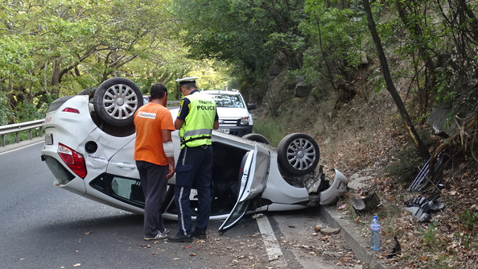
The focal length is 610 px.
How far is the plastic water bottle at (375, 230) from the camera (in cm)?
689.8
